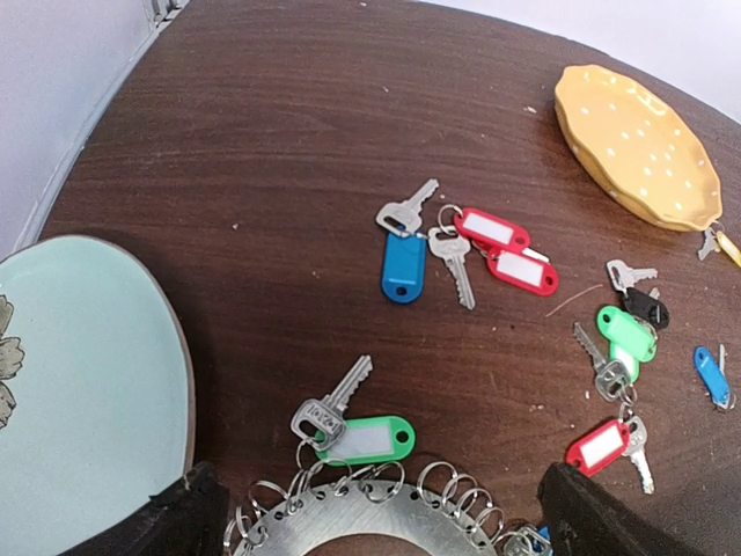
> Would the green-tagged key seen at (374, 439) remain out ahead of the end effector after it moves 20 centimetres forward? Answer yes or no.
no
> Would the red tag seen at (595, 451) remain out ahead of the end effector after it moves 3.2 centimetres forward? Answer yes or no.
yes
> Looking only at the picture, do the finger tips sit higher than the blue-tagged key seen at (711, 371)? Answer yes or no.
no
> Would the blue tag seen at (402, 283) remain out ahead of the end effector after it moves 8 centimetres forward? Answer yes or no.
yes
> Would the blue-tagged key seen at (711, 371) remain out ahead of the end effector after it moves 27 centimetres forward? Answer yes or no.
no
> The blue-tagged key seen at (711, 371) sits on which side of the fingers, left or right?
right
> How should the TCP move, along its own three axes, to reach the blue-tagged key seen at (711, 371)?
right: 24.5 centimetres / down: 6.0 centimetres / forward: 11.2 centimetres
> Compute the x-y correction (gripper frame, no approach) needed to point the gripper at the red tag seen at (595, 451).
right: 12.0 centimetres / down: 7.6 centimetres
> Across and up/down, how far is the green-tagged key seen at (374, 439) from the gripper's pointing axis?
left: 0.5 centimetres / down: 5.3 centimetres
